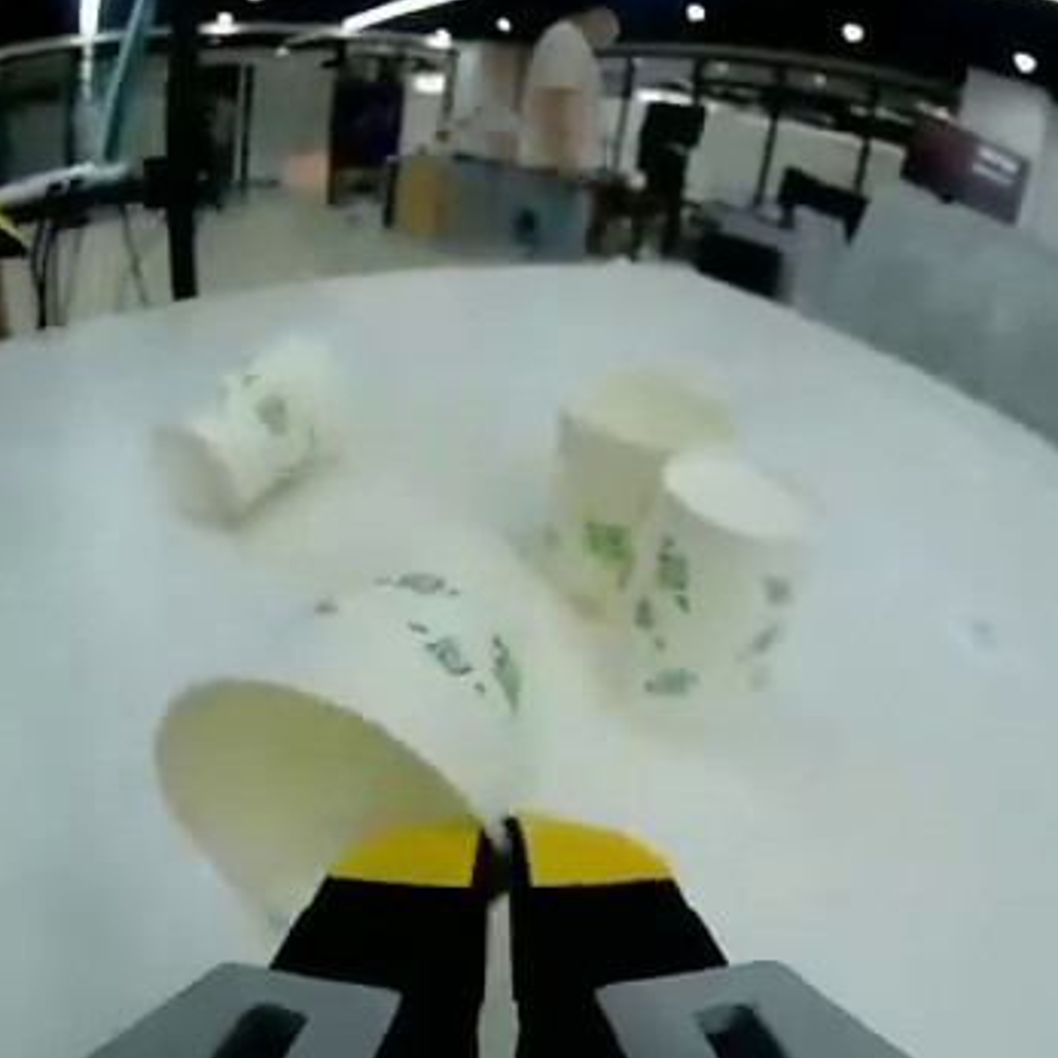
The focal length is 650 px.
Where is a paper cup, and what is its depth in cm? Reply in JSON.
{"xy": [721, 544], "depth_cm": 17.7}
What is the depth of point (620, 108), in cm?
525.1
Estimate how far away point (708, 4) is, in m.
3.790
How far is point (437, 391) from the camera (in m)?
0.435
